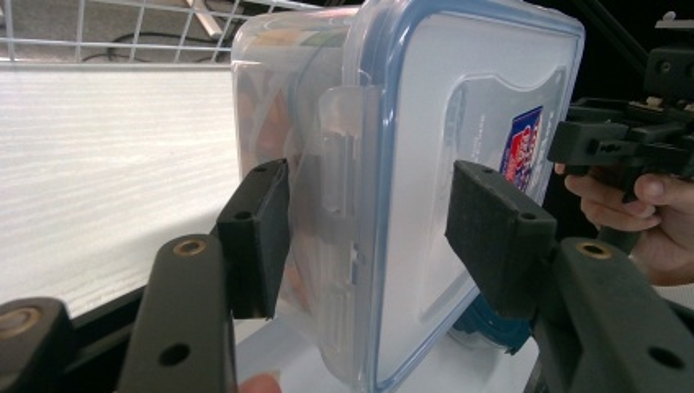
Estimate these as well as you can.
Euclidean the spot at 71,171–the spot at 272,362 (meters): 0.267
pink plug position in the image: Pink plug not found
the container near 393,148 camera depth (meters): 0.095
